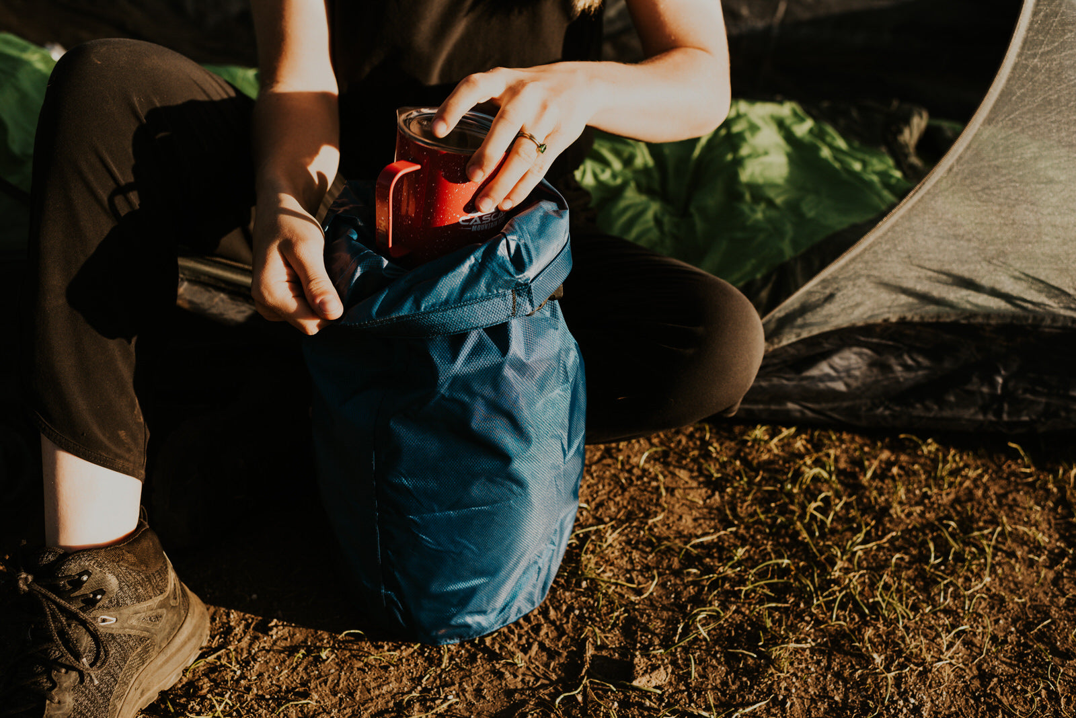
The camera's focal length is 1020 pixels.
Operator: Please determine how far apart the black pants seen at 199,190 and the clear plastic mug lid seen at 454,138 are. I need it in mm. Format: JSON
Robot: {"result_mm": 265}
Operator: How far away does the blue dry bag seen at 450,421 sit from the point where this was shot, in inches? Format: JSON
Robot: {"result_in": 34.1}
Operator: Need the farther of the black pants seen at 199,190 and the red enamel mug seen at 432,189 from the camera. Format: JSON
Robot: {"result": "black pants"}
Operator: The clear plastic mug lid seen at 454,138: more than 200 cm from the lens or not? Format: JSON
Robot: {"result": false}
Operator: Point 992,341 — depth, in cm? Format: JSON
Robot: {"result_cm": 133.8}
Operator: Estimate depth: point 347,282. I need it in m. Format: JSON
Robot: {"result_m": 0.837}
